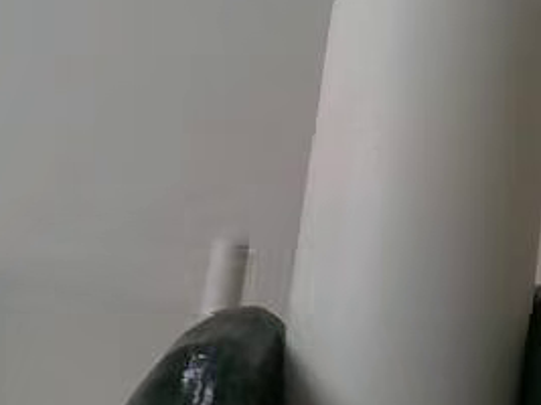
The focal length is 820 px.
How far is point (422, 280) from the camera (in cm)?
8.2
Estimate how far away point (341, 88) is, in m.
0.09
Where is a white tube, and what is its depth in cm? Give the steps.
Location: (424, 191)
Edge pixels: (291, 353), (516, 376)
Size in the image = √((516 − 291)² + (376 − 353)²) = 226 px
Real size ≈ 2.3 cm
Distance from the camera = focal length × real size ÷ size in the image = 820 × 2.3 ÷ 226 = 8.3 cm
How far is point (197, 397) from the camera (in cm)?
7.1
